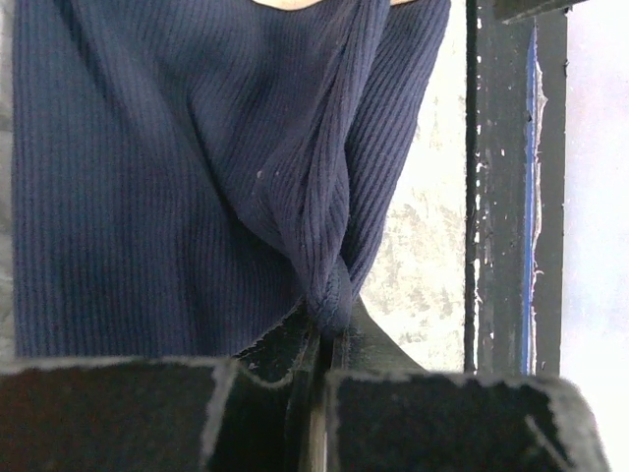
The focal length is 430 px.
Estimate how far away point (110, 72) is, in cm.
11.9
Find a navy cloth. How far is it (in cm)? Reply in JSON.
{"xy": [216, 113], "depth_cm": 14.1}
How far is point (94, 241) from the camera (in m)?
0.121
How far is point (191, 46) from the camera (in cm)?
13.3
